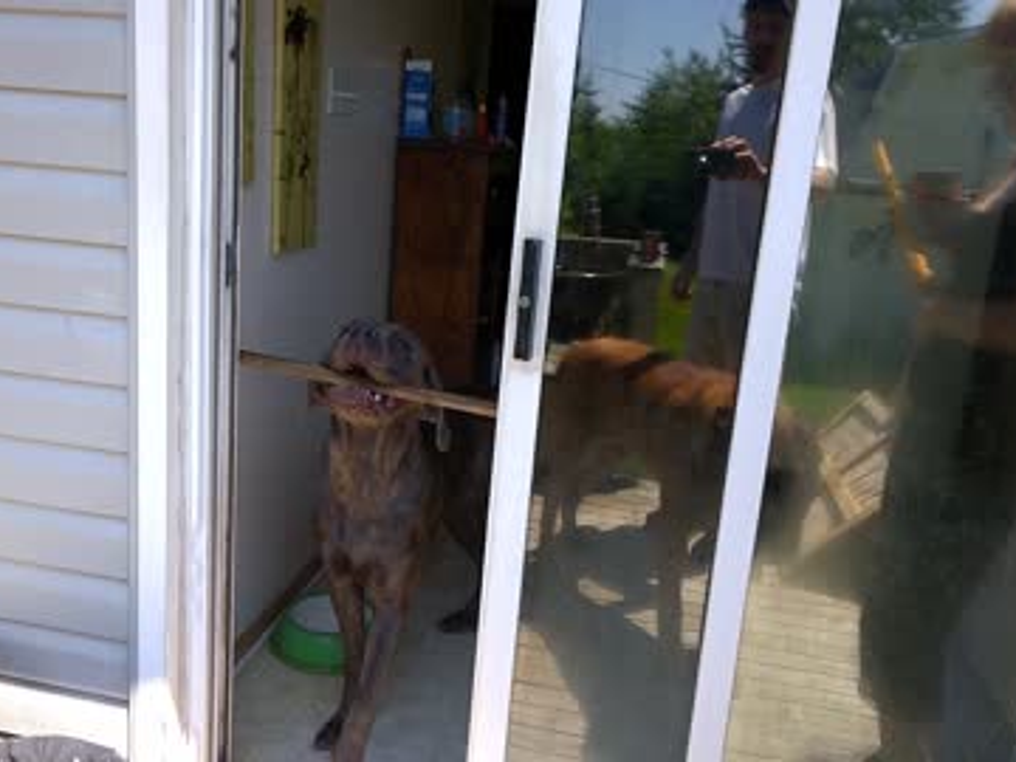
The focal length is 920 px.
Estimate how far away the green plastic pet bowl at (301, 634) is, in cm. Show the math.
Opposite edges: (313, 593), (312, 673)
True size ≈ 22.4 cm
Size in the image = √((313 - 312)² + (673 - 593)²) = 80 px
Distance = focal length · true size / size in the image = 920 · 22.4 / 80 = 257.6 cm
